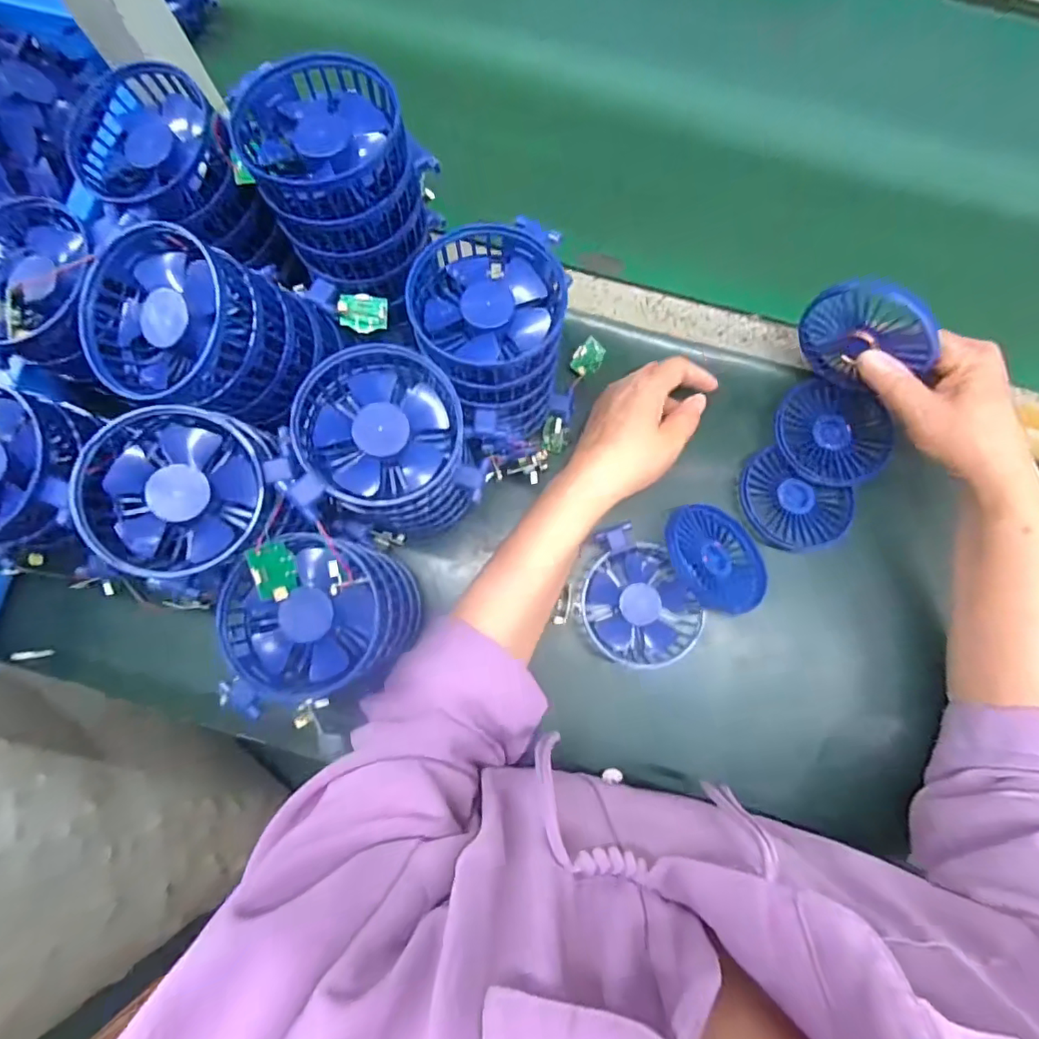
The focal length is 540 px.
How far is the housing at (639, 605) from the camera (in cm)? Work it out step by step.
Endpoints: (630, 523), (630, 667)
Physical span ≈ 11.2 cm
Span in the image = 667 - 523 = 144 px
Depth = focal length × physical span / span in the image = 540 × 11.2 / 144 = 42.0 cm
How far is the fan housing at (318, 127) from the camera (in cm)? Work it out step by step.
Endpoints: (229, 136), (406, 136)
Physical span ≈ 10.1 cm
Span in the image = 406 - 229 = 177 px
Depth = focal length × physical span / span in the image = 540 × 10.1 / 177 = 30.8 cm
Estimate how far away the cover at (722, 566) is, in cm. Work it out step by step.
Endpoints: (684, 505), (746, 613)
Physical span ≈ 9.5 cm
Span in the image = √((746 - 684)² + (613 - 505)²) = 125 px
Depth = focal length × physical span / span in the image = 540 × 9.5 / 125 = 41.0 cm
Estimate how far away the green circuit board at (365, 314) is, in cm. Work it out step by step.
Endpoints: (336, 314), (388, 314)
Physical span ≈ 3.5 cm
Span in the image = 388 - 336 = 52 px
Depth = focal length × physical span / span in the image = 540 × 3.5 / 52 = 36.3 cm
